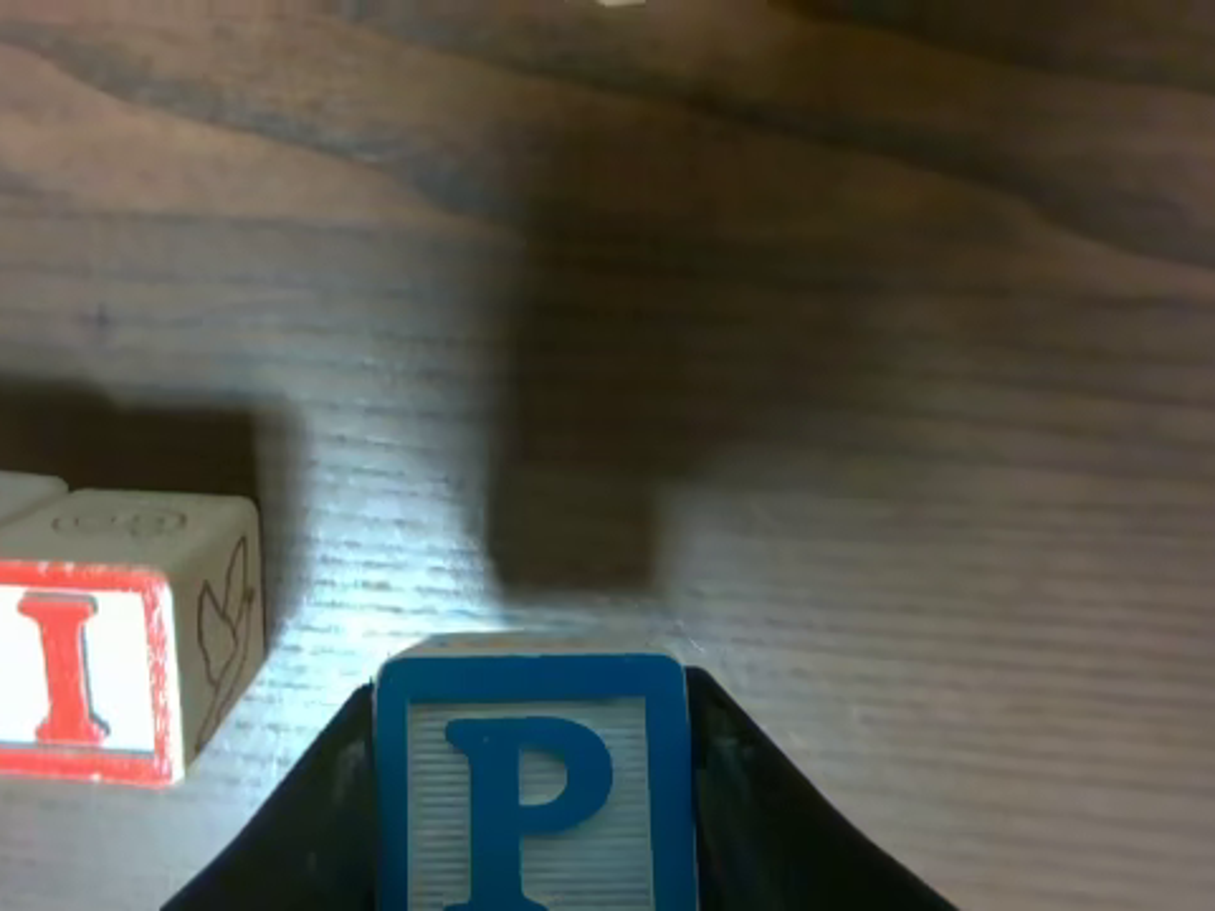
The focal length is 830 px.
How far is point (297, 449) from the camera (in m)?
0.124
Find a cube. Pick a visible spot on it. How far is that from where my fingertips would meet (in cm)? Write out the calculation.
Where the fingertips would meet: at (513, 753), depth ~ 9.5 cm
Cube: at (105, 618), depth ~ 9.9 cm
Ahead = object depth - fingertip depth = 9.9 - 9.5 = 0.4 cm
Right of the fingertips ~ -4.9 cm
Down from the fingertips ~ -1.5 cm
Distance = sqrt(ahead**2 + right**2 + down**2) = sqrt(0.4**2 + (-4.9)**2 + (-1.5)**2) = 5.1 cm
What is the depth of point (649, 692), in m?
0.081
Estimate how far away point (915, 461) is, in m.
0.120
